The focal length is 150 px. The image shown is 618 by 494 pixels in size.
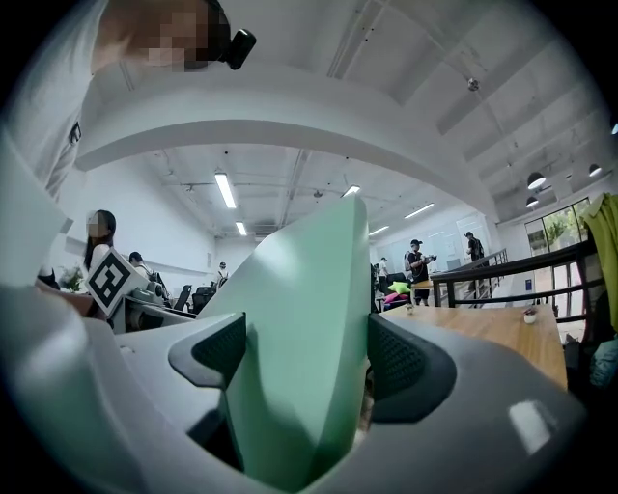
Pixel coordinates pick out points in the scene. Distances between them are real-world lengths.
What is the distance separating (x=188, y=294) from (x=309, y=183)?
379.0 cm

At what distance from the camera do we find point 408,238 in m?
5.396

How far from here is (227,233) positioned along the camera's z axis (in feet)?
17.623

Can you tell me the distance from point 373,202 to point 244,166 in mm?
4351

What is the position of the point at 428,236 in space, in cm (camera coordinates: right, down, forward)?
(463.6, -21.8, 470.1)

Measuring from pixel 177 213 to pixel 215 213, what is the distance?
1279 millimetres

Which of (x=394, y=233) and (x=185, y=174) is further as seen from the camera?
(x=394, y=233)

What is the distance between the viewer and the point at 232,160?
7.993 ft

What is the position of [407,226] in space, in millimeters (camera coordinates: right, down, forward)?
(4304, -703, 5564)

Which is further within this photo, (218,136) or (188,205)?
(188,205)

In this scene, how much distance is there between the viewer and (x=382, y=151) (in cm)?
111.6

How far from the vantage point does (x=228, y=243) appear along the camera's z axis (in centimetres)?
555.5

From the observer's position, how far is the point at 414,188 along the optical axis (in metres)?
4.151

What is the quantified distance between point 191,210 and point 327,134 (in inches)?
177.24

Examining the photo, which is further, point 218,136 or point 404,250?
point 404,250

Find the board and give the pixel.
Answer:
[303,317]

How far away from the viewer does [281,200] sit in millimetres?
4091

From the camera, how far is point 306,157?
2622mm
